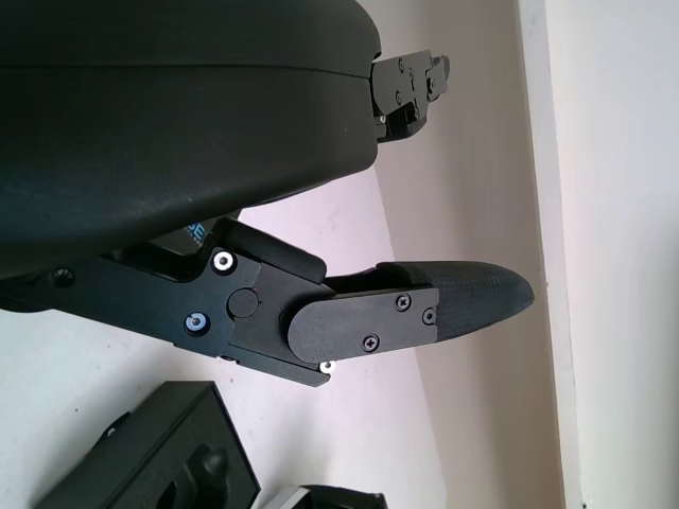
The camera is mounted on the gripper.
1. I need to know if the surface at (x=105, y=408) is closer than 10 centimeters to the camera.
Nope.
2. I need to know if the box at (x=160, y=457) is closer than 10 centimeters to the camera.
Nope.
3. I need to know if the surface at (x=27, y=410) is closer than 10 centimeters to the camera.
Nope.
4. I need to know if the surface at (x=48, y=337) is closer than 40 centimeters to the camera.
Yep.
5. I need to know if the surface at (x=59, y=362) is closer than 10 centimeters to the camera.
Nope.
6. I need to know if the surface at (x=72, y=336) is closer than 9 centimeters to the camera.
Nope.
